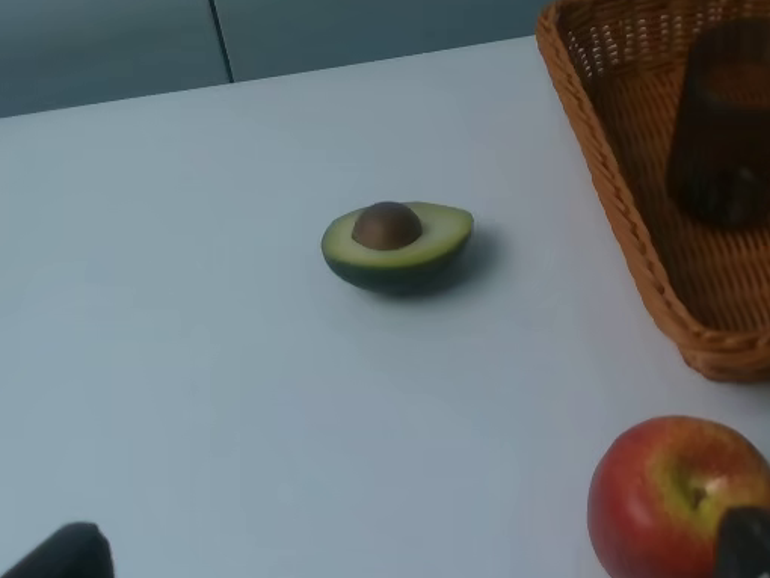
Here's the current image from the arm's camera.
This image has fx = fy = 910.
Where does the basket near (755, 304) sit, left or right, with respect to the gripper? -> Right
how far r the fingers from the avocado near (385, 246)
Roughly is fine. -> 39 centimetres
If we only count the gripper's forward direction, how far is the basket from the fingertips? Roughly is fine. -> 36 centimetres
